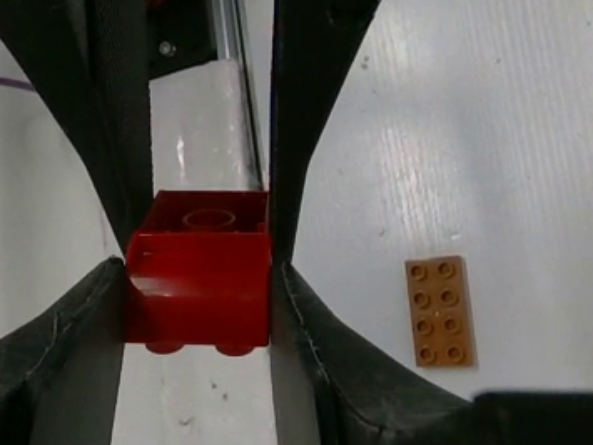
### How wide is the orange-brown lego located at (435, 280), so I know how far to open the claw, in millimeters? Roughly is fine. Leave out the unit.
33

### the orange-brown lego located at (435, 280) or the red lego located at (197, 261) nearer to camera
red lego

